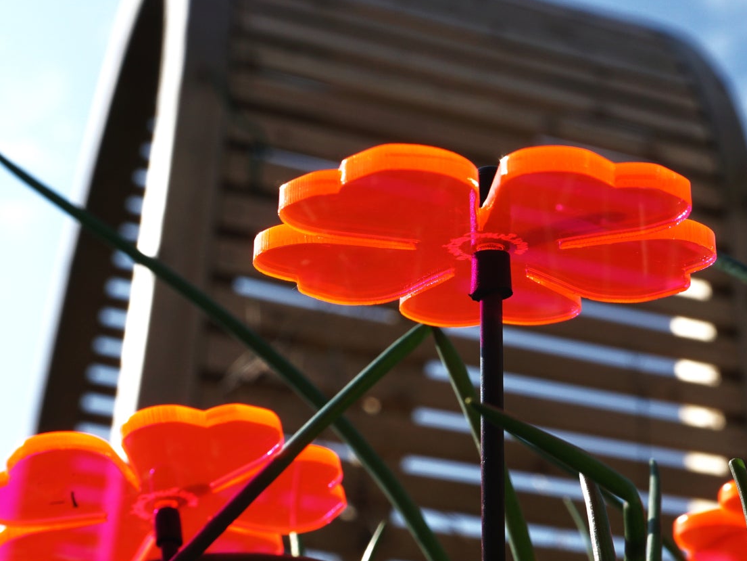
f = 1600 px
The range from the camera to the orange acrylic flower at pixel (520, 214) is thirty-one centimetres.
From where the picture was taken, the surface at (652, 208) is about thirty-one centimetres away.
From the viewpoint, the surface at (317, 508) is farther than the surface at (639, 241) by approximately eight centimetres.
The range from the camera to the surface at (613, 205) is thirty-one centimetres.
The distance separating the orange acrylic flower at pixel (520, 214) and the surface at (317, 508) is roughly thirteen centimetres.
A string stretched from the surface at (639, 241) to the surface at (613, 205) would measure two centimetres.
